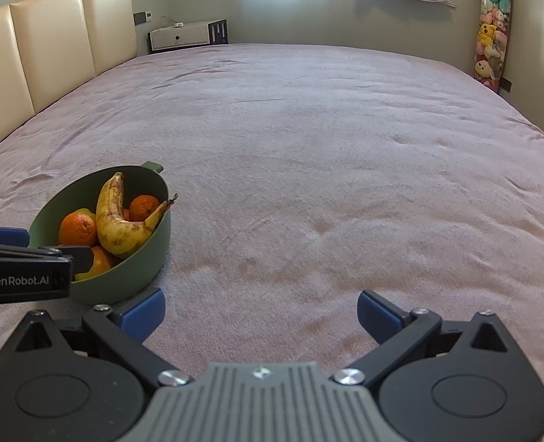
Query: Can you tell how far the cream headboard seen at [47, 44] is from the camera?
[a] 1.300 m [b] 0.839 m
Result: b
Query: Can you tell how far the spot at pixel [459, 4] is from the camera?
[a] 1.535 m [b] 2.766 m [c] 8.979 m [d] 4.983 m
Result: a
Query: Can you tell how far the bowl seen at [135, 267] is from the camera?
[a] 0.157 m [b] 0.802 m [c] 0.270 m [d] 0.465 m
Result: c
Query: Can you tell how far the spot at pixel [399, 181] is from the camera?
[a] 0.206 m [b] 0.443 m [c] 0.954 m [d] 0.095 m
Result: b
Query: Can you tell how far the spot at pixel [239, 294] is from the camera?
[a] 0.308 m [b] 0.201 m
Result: a
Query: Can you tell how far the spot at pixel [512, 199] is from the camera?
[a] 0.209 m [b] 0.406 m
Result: b
